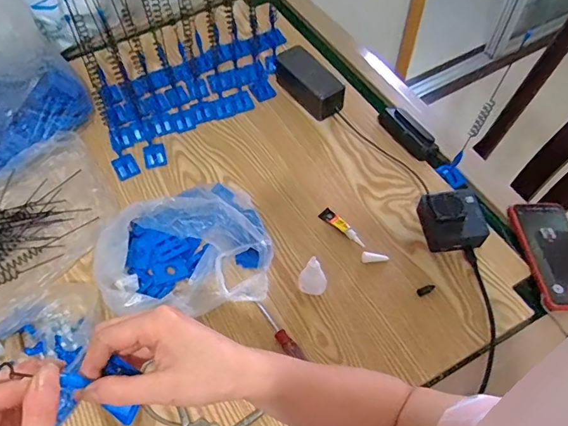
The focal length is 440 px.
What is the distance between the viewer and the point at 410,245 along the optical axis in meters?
0.61

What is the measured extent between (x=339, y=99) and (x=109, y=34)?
383 millimetres

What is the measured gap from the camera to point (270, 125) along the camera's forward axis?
75.0 cm

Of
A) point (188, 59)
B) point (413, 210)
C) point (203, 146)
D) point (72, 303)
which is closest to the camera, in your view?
point (72, 303)

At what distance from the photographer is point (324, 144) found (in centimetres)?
72.5

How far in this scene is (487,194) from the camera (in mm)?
675

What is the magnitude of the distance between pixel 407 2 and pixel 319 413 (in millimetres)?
1412

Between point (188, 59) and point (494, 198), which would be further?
point (188, 59)

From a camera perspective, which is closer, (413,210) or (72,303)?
(72,303)

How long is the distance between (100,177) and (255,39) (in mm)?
376

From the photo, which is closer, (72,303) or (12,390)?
(12,390)

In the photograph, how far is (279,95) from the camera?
2.580 ft

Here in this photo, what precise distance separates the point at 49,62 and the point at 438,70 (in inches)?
80.97

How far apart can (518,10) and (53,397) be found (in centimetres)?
224.7

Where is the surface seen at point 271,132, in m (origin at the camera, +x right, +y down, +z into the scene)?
(-0.020, -0.128, 0.740)

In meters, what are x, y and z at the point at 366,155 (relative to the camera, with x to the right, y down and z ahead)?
(0.130, -0.087, 0.710)

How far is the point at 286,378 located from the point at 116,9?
2.137 ft

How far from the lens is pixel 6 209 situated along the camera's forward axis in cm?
64.4

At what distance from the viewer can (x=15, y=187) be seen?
67.4 centimetres

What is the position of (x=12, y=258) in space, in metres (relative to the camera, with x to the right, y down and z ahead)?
(-0.376, 0.064, 0.601)

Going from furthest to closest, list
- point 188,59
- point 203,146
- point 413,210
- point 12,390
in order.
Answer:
1. point 188,59
2. point 203,146
3. point 413,210
4. point 12,390

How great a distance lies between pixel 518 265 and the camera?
59.4cm

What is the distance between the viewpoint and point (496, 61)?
86.40 inches
